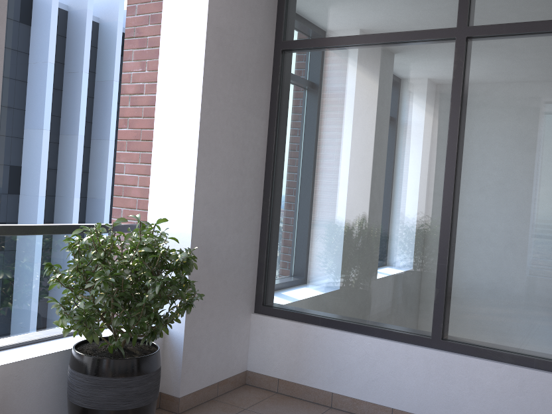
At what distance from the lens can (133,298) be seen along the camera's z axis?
267 cm

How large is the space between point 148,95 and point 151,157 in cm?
39

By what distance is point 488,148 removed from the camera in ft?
11.2

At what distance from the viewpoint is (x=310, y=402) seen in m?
3.88

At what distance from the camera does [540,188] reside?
3290mm

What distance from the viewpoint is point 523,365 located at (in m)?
3.29

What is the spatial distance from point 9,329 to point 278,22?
8.62 ft

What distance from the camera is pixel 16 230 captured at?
2.79 meters

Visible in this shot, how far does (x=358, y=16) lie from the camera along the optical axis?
3836 millimetres

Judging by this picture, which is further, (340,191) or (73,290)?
(340,191)

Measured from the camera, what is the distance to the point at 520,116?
11.0 feet

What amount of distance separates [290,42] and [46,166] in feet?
197

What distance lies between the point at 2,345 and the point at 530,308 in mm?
2774

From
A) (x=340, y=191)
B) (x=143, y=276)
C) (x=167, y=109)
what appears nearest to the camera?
(x=143, y=276)

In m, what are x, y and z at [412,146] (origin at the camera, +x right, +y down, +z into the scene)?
(0.84, -0.37, 3.64)

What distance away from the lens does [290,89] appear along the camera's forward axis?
407 cm

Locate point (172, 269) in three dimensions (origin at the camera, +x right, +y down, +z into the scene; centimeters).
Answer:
(-48, 29, 274)

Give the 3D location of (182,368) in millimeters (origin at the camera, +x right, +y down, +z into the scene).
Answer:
(-553, 958, 3480)

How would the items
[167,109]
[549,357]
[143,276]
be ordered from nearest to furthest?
[143,276] < [549,357] < [167,109]

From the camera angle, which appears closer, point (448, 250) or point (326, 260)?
point (448, 250)

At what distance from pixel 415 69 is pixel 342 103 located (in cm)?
51

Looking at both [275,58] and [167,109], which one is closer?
[167,109]

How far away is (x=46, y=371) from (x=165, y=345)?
2.83ft
